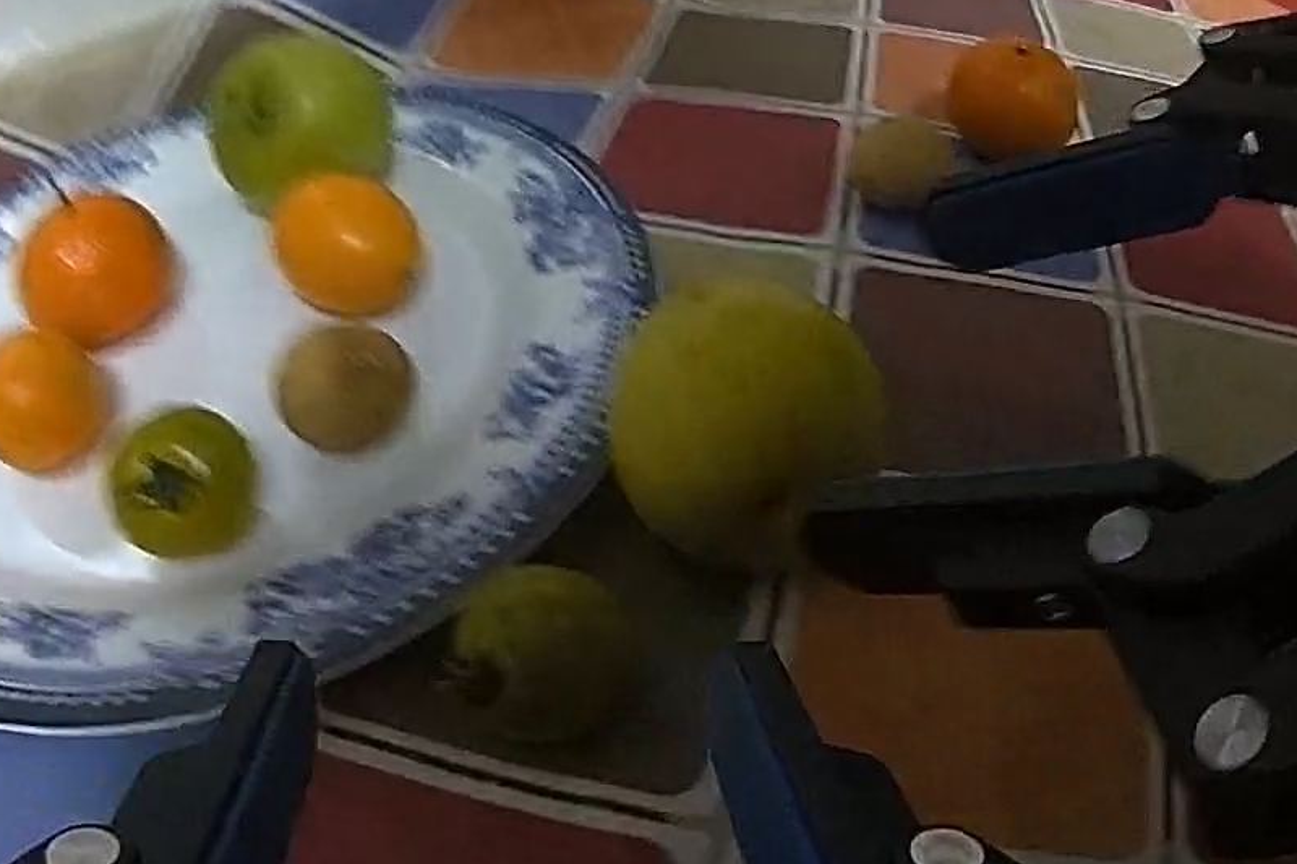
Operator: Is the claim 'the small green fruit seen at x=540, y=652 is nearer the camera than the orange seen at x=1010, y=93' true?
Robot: Yes
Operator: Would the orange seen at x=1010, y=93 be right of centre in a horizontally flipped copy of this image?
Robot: No
